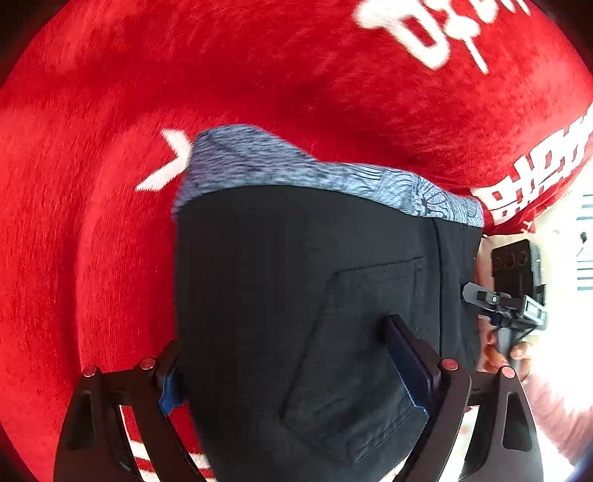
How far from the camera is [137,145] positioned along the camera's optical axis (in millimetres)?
107

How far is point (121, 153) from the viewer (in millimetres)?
102

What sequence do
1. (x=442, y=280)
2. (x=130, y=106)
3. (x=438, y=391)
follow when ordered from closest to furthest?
(x=438, y=391), (x=130, y=106), (x=442, y=280)

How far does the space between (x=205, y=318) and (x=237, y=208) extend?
41 mm

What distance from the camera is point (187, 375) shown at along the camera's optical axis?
7.0cm

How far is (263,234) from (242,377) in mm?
53

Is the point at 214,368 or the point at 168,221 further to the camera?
the point at 168,221

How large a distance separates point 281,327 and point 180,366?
1.70 inches

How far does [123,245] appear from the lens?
10.6 centimetres

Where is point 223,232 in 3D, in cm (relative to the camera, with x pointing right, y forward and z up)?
(-2.6, 7.9, 0.7)

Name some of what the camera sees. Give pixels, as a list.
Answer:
- red blanket [259, 74]

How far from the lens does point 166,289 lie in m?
0.121

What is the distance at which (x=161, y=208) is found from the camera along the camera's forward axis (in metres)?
0.119

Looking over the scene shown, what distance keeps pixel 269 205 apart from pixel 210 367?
64mm

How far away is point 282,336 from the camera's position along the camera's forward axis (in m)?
0.081

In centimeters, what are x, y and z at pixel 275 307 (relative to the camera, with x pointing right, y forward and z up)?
(-0.8, 8.1, -2.0)

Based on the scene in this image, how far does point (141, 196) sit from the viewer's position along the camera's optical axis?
0.366 feet

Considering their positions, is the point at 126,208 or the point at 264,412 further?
the point at 126,208
